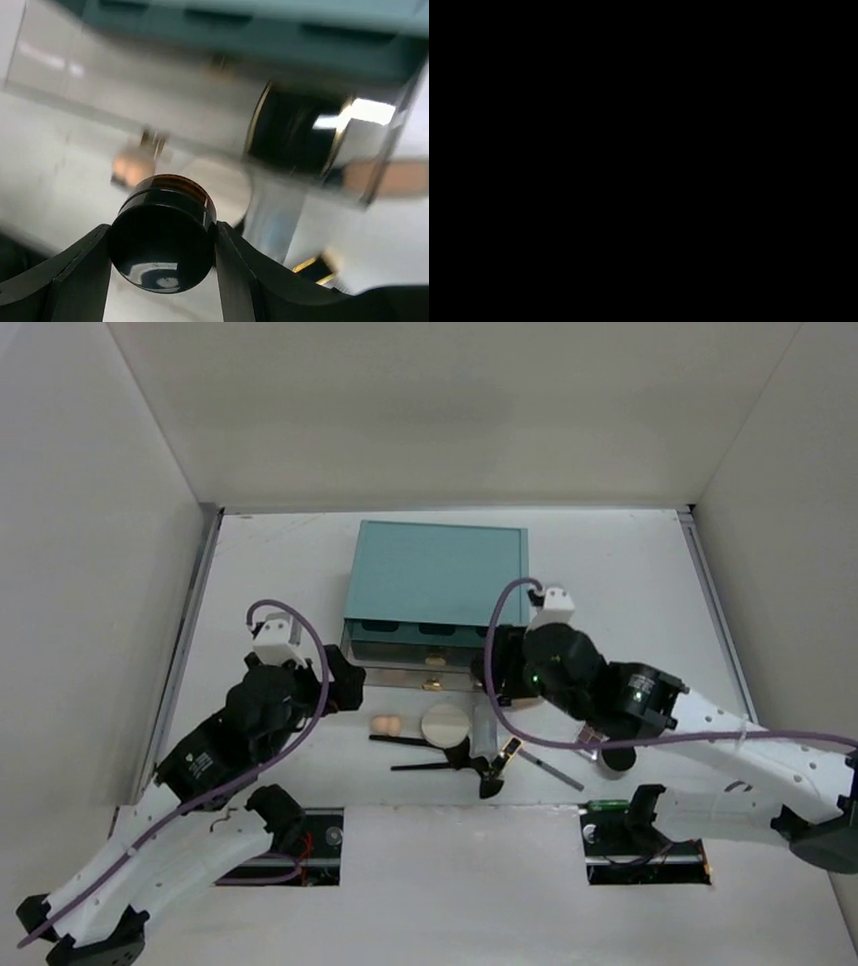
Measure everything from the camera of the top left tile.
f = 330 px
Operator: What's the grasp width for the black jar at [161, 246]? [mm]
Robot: About 44 mm
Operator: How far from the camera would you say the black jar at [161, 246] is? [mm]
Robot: About 133 mm
